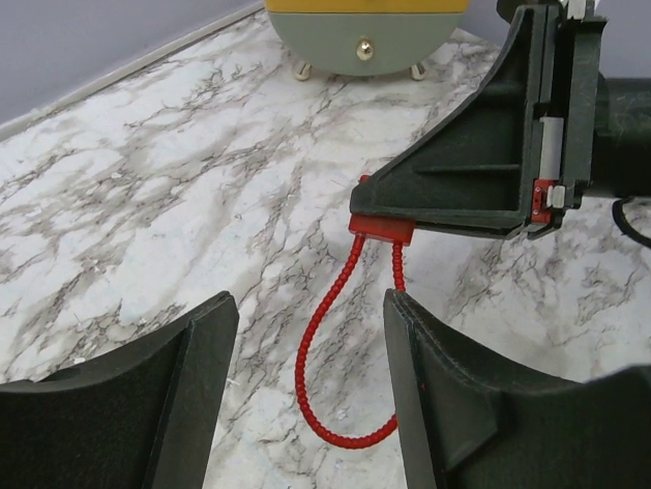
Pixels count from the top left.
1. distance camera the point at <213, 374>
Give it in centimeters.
11.8 centimeters
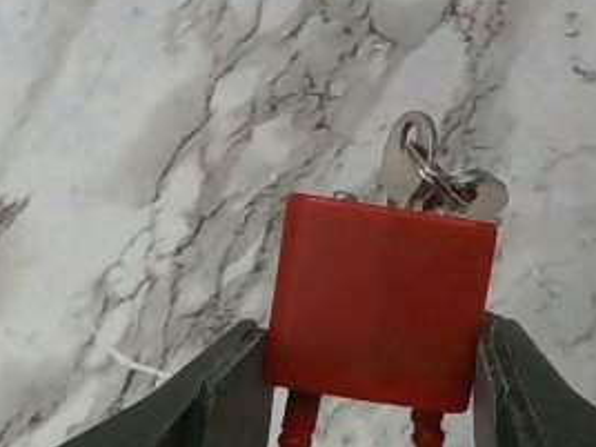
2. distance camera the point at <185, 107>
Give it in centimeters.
32.0 centimeters
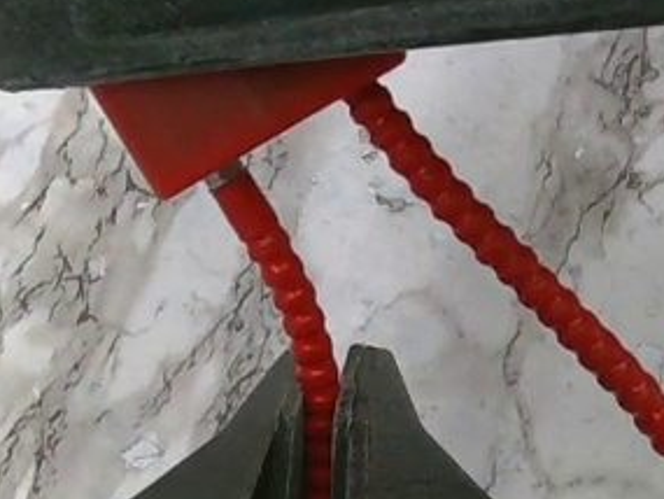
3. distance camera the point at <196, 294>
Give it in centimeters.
26.4 centimeters
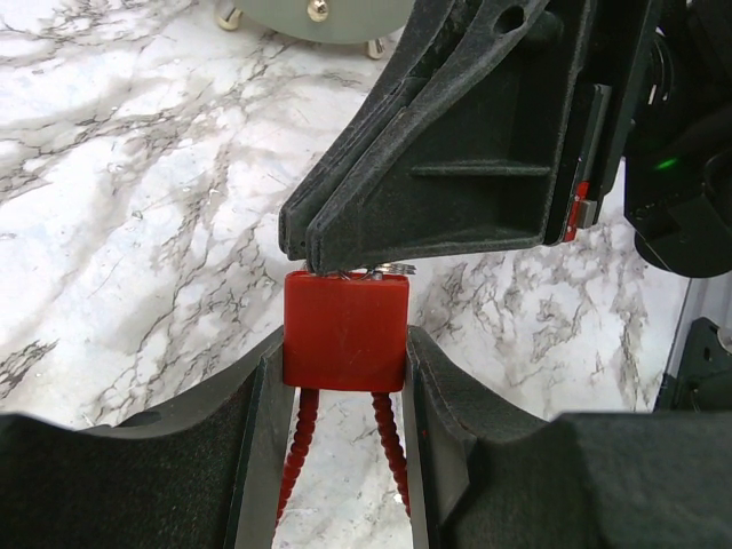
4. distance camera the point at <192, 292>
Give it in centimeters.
30.7 centimeters
